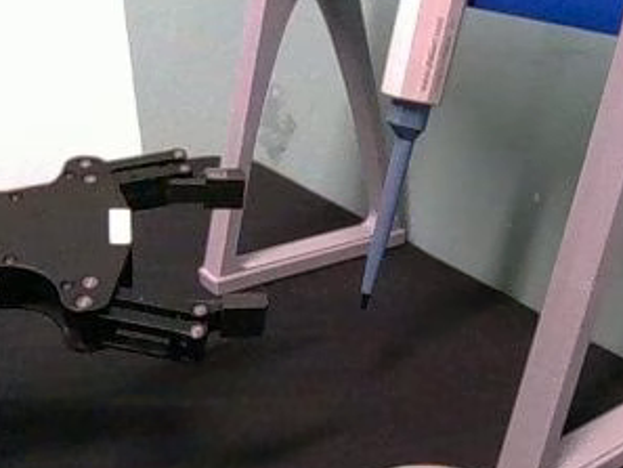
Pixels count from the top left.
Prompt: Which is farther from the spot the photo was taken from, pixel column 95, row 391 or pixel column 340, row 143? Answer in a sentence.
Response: For pixel column 95, row 391 versus pixel column 340, row 143, the deeper object is pixel column 340, row 143.

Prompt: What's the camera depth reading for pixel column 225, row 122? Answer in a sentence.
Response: The distance from the camera to pixel column 225, row 122 is 89.4 centimeters.

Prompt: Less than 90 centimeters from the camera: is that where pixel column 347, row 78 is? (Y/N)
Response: Y.

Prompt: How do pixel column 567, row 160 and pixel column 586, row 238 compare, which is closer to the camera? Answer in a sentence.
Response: Between pixel column 567, row 160 and pixel column 586, row 238, the one more in the foreground is pixel column 586, row 238.

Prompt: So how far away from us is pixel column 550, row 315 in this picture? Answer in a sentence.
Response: The distance from the camera to pixel column 550, row 315 is 34.0 centimeters.

